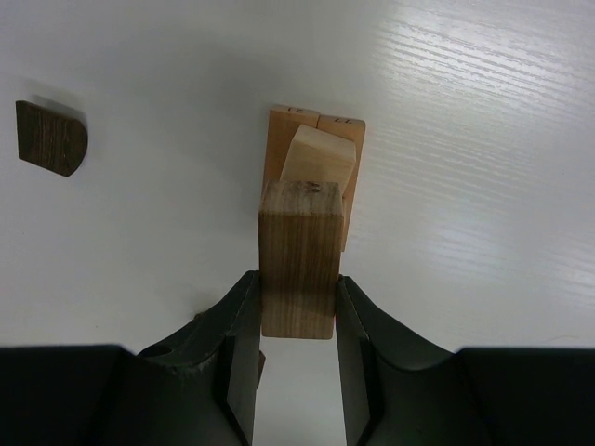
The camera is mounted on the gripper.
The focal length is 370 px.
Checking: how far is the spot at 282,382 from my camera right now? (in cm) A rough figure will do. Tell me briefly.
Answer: It's about 30 centimetres away.
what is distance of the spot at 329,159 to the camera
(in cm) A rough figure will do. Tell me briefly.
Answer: Close to 16 centimetres.
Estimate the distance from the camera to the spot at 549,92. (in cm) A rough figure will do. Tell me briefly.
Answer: Around 17 centimetres.
